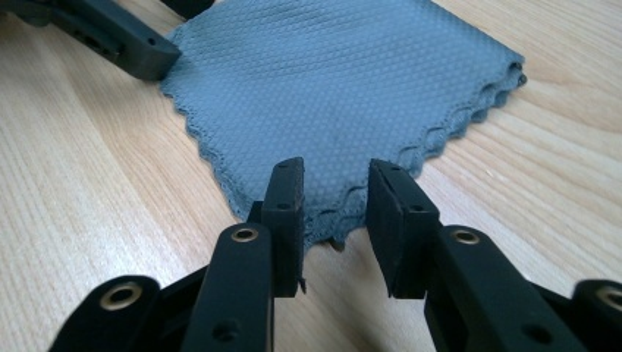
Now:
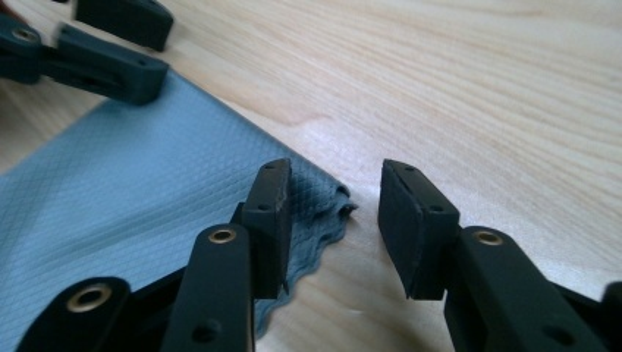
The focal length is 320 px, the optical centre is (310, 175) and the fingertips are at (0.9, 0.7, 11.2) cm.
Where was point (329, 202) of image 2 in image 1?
[499, 78]
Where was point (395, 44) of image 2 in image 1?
out of view
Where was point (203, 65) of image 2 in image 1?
out of view
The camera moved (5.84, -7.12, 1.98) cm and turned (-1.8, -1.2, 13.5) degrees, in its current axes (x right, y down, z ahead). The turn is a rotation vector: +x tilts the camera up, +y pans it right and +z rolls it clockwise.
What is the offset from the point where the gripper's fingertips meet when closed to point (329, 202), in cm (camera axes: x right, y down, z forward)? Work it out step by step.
In image 1: (499, 78)
Lens distortion: small
Corrected for the turn = (499, 78) rotated by (1.8, 1.2, -13.5) degrees = (481, 22)
Disparity in y = 22 - 202 = -180 px
Pixels from centre = 22 - 175 = -153 px
Depth = (focal length × move down - pixels from centre × move ahead) / disparity = (320 × (-7.12) - (-153) × 1.98) / (-180) = (-2278.4 - (-302.94)) / (-180) = -1975.46 / (-180) = 11.0 cm
Right of the camera = (x - centre x) × depth / focal length = (329 - 310) × 11.0 / 320 = 0.7 cm
Down from the camera = (y - centre y) × depth / focal length = (202 - 175) × 11.0 / 320 = 0.9 cm
From the fingertips = (right, down, depth) - fingertips = (0.7, 0.9, 11.0) - (0.9, 0.7, 11.2) = (-0.2, 0.2, -0.2) cm
If I closed now, would that point be between the fingertips? yes
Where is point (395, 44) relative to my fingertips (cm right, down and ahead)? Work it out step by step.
In image 1: out of view, so can't triangulate
Estimated depth ≈ 14.7 cm
Right of the camera = (x - centre x) × depth / focal length = (395 - 310) × 14.7 / 320 = 3.9 cm
Down from the camera = (y - centre y) × depth / focal length = (44 - 175) × 14.7 / 320 = -6.0 cm
From the fingertips = (right, down, depth) - fingertips = (3.9, -6.0, 14.7) - (0.9, 0.7, 11.2) = (3.0, -6.7, 3.5) cm
If I closed now, would that point be between the fingertips? no
